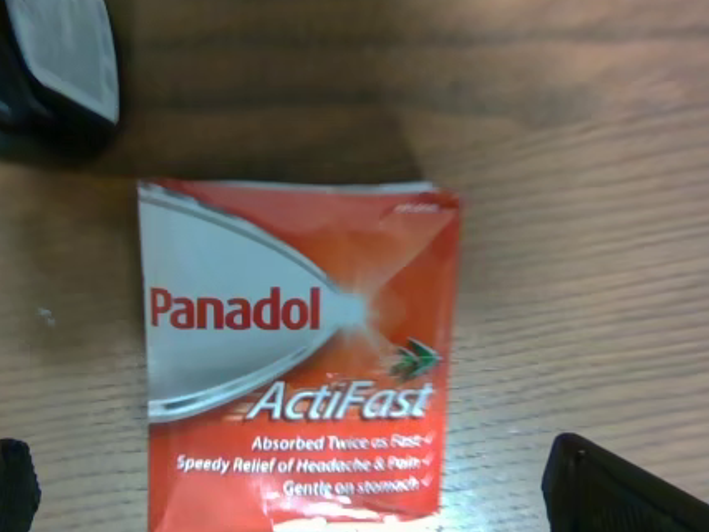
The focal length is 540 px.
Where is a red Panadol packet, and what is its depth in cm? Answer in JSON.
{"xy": [300, 272], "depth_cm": 11.5}
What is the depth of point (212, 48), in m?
0.14
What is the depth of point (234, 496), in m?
0.12
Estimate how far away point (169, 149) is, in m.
0.14
